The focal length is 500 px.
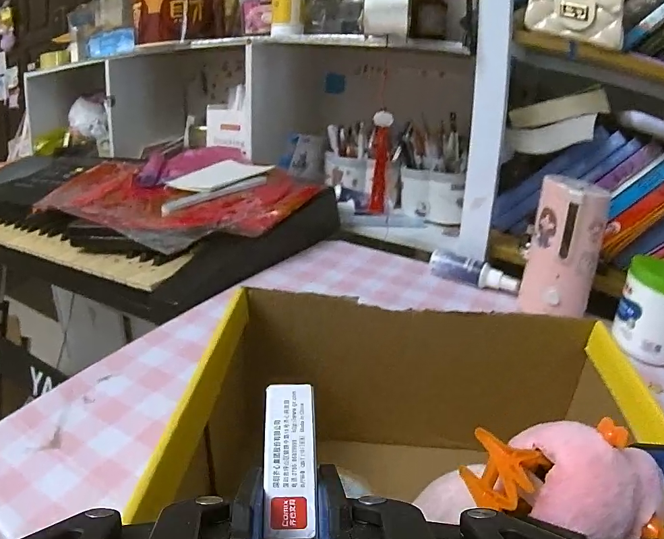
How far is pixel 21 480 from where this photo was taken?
0.927ft

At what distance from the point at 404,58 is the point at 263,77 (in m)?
0.28

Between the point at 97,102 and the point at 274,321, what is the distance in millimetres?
1135

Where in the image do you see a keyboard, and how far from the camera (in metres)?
[49, 246], 0.673 metres

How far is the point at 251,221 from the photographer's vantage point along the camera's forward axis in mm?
638

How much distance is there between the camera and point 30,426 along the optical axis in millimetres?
336

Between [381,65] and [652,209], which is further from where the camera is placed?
[381,65]

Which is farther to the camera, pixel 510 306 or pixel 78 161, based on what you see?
pixel 78 161

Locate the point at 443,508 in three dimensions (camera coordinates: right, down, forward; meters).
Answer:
(0.054, 0.109, 0.211)

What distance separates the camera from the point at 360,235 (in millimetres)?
793

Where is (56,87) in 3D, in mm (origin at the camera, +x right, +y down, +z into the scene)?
(-744, -540, 1190)

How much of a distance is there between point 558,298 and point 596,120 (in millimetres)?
291

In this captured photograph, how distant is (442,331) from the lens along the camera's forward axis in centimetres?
31.3

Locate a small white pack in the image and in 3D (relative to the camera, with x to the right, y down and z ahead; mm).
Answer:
(289, 465), at (-11, 53, 129)

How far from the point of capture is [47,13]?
54.42 inches

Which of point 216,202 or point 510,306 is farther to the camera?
point 216,202

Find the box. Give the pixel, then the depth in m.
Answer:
(402, 364), 0.323 m

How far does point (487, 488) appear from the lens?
161 mm

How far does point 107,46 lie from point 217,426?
1.06m

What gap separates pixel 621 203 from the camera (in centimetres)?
61.4

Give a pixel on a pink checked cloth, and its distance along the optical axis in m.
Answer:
(133, 391), 0.392 m
